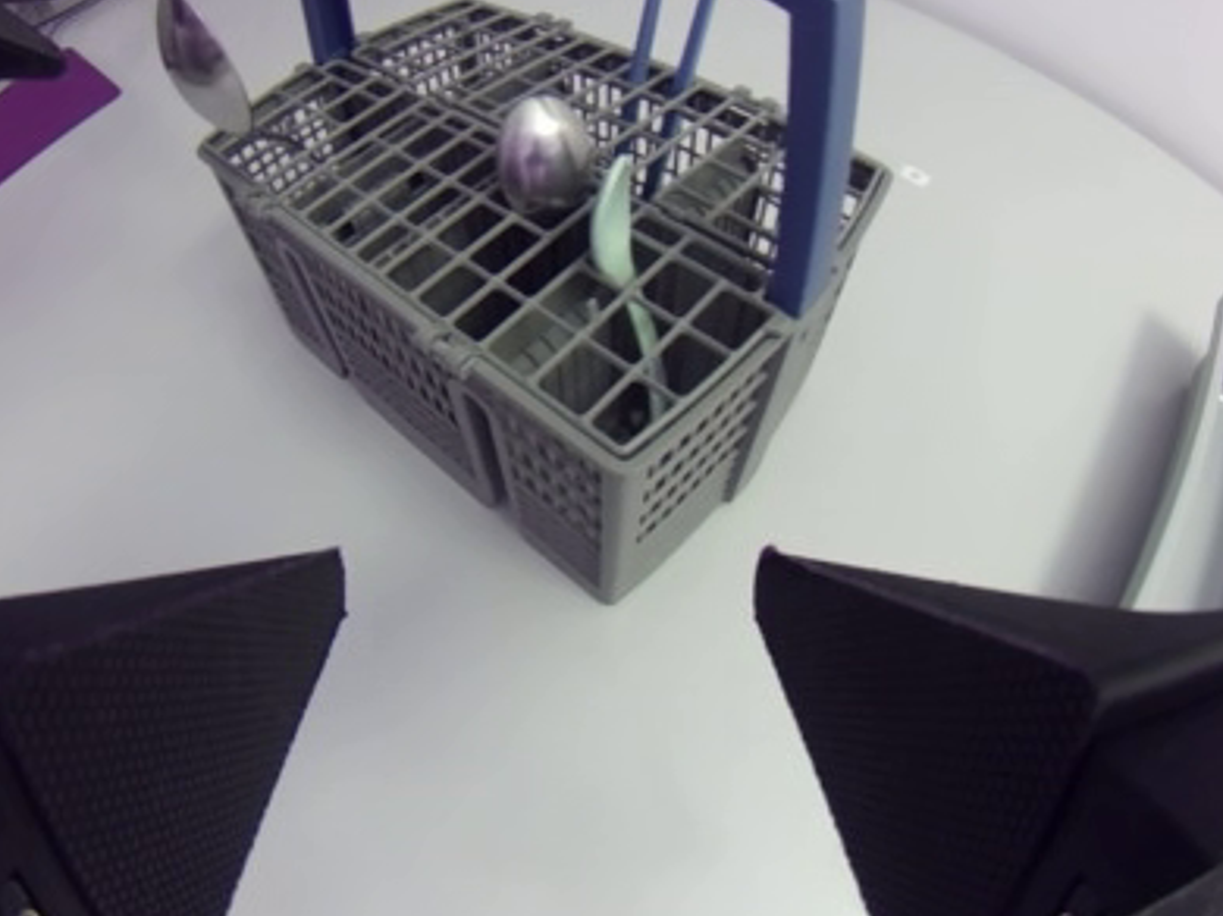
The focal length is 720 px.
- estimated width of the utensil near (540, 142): 0.03 metres.
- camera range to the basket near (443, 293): 0.20 metres.
